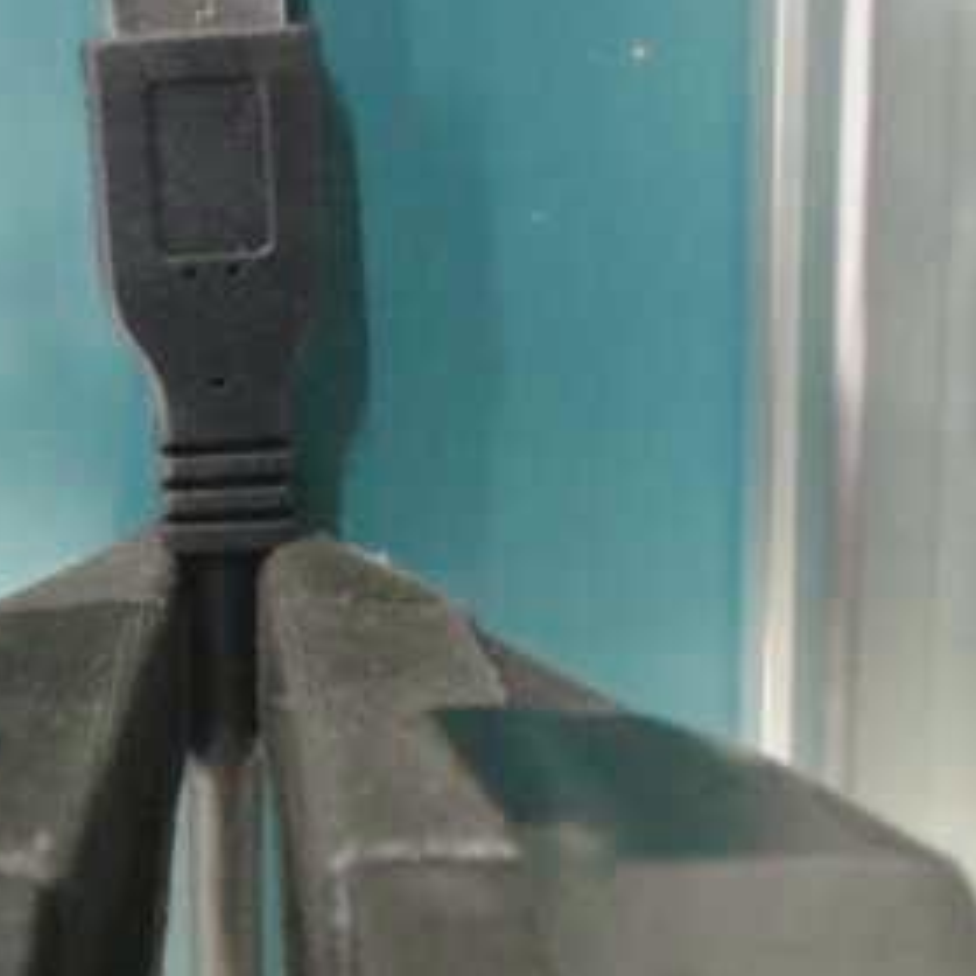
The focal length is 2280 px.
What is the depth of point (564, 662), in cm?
16.8
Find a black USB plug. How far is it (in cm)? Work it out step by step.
Location: (197, 75)
Opposite edges: (100, 202), (319, 185)
Apparent size = √((319 - 100)² + (202 - 185)²) = 220 px
Actual size ≈ 1.5 cm
Depth = focal length · actual size / apparent size = 2280 · 1.5 / 220 = 15.5 cm
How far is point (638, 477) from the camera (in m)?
0.163
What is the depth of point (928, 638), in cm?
14.3
